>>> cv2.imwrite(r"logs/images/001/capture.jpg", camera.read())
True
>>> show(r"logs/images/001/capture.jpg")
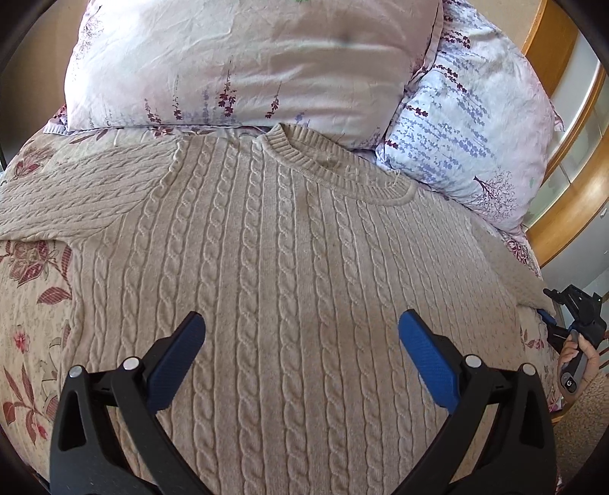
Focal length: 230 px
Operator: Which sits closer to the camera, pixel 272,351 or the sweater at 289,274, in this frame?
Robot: pixel 272,351
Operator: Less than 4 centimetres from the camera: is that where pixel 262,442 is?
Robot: nope
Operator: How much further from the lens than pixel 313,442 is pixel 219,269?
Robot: around 5.1 centimetres
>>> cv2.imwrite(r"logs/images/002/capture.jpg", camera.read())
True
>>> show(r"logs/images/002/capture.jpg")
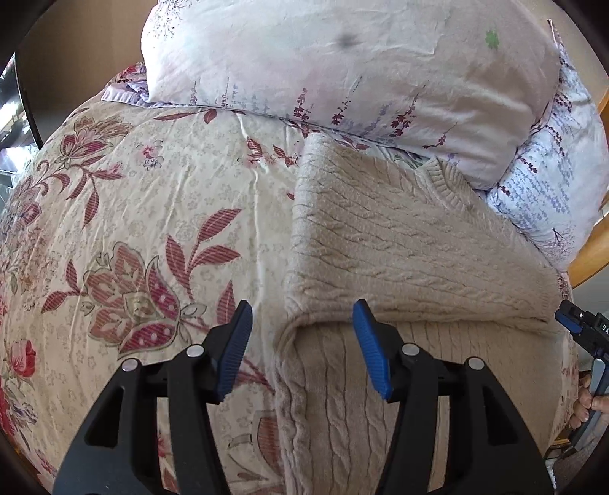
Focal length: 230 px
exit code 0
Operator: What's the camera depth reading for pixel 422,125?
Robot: around 19.6 centimetres
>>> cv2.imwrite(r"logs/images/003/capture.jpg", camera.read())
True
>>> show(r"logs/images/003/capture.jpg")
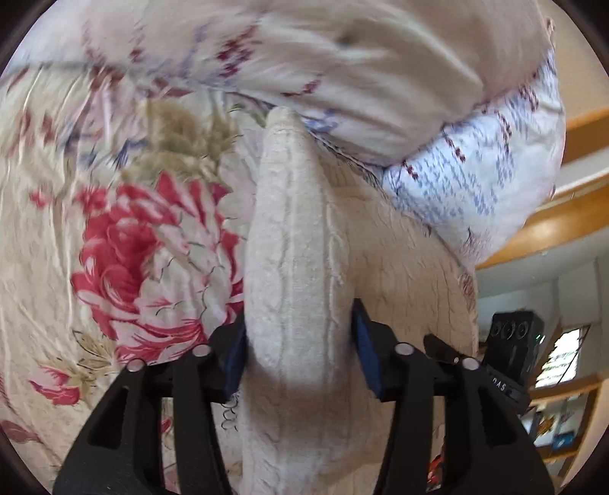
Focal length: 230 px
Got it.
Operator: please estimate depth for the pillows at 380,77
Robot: around 12.2 centimetres
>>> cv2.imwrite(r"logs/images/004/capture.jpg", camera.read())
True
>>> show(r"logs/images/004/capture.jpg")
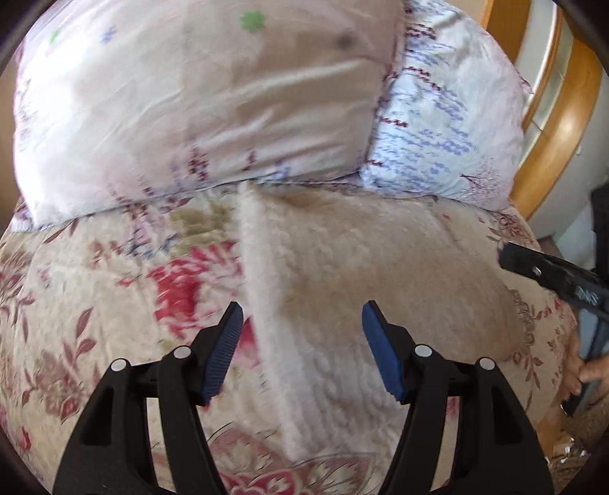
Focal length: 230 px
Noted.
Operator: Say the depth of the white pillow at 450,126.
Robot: around 25.5 centimetres
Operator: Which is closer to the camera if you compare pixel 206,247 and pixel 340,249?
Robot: pixel 340,249
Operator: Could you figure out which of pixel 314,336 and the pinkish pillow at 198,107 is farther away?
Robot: the pinkish pillow at 198,107
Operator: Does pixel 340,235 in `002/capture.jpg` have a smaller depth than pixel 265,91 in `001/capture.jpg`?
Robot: yep
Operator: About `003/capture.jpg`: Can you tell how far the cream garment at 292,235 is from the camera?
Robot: around 9.9 centimetres
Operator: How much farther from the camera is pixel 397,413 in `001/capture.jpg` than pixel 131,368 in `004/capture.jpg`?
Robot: 6.8 centimetres
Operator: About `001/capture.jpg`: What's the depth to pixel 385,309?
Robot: around 17.7 centimetres
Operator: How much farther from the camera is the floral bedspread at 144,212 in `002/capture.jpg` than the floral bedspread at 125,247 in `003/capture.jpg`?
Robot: 5.3 centimetres
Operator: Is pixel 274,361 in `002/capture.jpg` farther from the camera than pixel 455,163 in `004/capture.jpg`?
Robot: nope
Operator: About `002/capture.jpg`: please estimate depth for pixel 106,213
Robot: around 13.2 centimetres
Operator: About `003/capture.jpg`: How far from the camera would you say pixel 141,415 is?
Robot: around 4.4 centimetres
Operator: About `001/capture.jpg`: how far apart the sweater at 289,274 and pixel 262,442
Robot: around 11.8 centimetres
